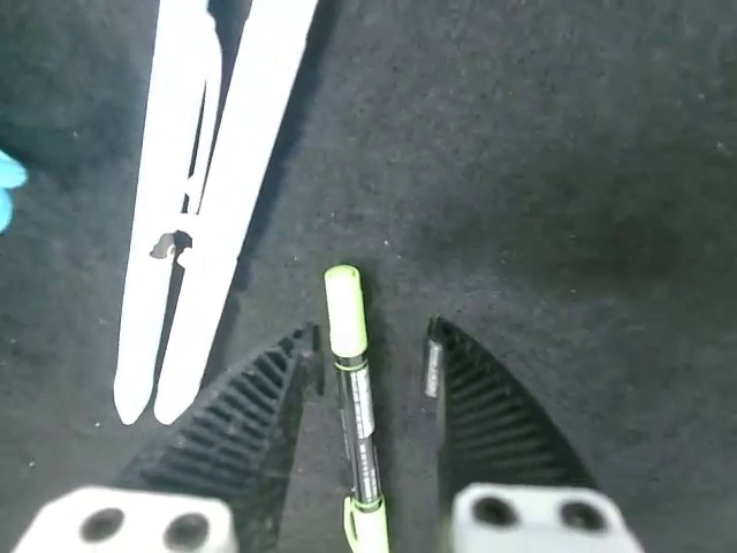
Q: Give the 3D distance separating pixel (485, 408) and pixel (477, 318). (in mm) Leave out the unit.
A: 52
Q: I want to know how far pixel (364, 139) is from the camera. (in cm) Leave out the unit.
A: 12.6
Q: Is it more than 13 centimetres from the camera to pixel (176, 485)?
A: No.
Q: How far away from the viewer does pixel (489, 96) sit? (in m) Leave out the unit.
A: 0.118
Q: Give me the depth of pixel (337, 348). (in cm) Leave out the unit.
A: 15.0
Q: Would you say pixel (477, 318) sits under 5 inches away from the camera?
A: No.
